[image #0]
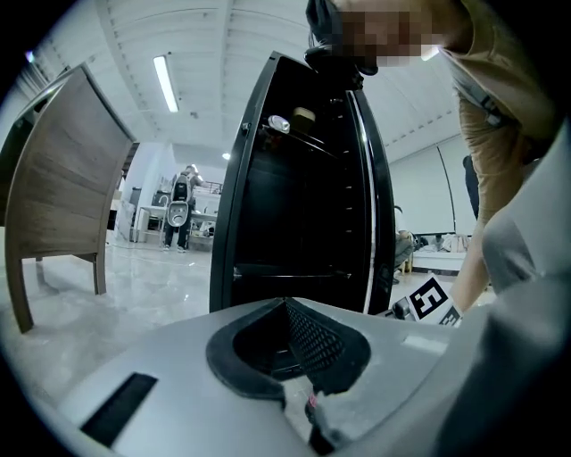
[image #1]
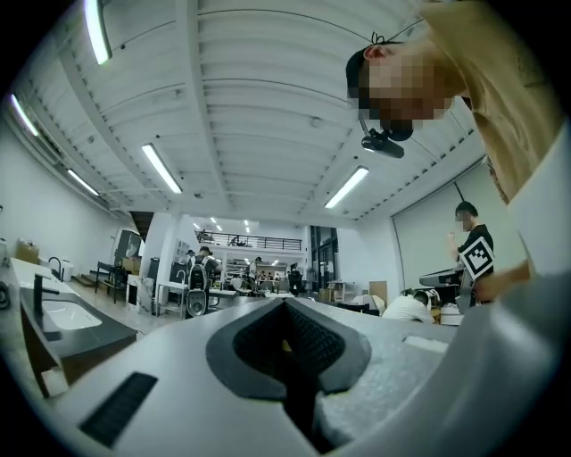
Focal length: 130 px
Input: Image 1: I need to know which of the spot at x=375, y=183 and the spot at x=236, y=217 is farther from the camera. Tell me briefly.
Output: The spot at x=236, y=217 is farther.
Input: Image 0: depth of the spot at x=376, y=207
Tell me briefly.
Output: Looks like 0.33m.
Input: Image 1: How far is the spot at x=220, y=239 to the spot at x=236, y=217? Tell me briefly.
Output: roughly 1.43m
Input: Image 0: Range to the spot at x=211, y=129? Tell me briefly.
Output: The spot at x=211, y=129 sits about 2.33m away.
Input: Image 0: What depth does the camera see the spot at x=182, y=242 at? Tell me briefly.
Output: Roughly 1.80m.
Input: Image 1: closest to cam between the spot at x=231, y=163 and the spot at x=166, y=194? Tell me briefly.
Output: The spot at x=231, y=163 is nearer.
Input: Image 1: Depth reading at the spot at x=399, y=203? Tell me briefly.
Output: 2.80m, roughly.
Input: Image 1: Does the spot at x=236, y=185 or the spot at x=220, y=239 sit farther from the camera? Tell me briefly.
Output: The spot at x=220, y=239, by depth.
